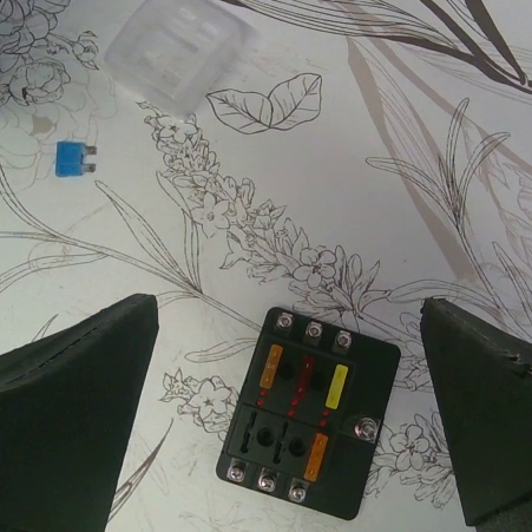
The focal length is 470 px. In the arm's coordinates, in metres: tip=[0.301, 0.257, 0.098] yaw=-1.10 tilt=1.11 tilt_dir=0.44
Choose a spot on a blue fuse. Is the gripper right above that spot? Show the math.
Blue fuse: at (71, 153)
Going straight down, the gripper lands at: (275, 326)
Error right in the image ≈ -0.110 m
Error up in the image ≈ 0.091 m
Image right, in the arm's axes = (cos(yaw), sin(yaw)) = (cos(-1.10), sin(-1.10)) = (0.454, -0.891)
Image up, in the arm's axes = (-sin(yaw), cos(yaw)) = (0.891, 0.454)
Move = error right × image right + error up × image up = -0.110 × (0.454, -0.891) + 0.091 × (0.891, 0.454) = (0.031, 0.139) m
Goal = tip + move = (0.301, 0.257) + (0.031, 0.139) = (0.332, 0.396) m
Length of the move = √(0.031² + 0.139²) = 0.142 m
Lined up (within 0.02 m)? 0.142 ≥ 0.02, so no
